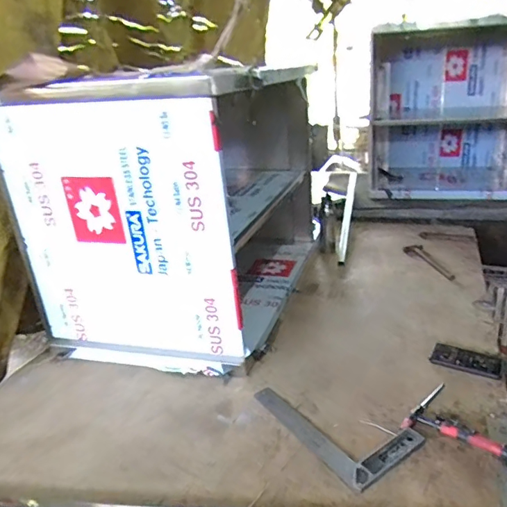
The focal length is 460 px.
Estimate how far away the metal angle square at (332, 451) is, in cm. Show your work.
Edges: (254, 394), (423, 444)
Physical span ≈ 38.2 cm
Span in pixels = √((423 - 254)² + (444 - 394)²) = 176 px
Distance = focal length · physical span / span in pixels = 460 · 38.2 / 176 = 99.8 cm
